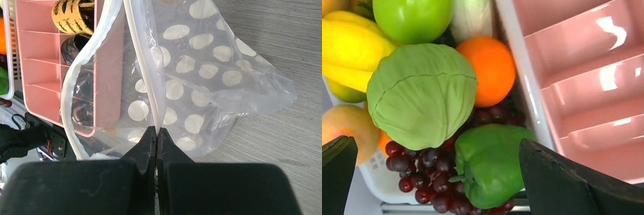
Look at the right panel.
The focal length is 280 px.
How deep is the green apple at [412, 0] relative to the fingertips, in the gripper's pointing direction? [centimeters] Approximately 15.2 cm.
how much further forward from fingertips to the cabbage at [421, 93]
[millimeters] Approximately 67 mm.
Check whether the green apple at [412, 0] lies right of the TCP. Nope.
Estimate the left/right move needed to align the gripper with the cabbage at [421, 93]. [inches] 0.5 in left.
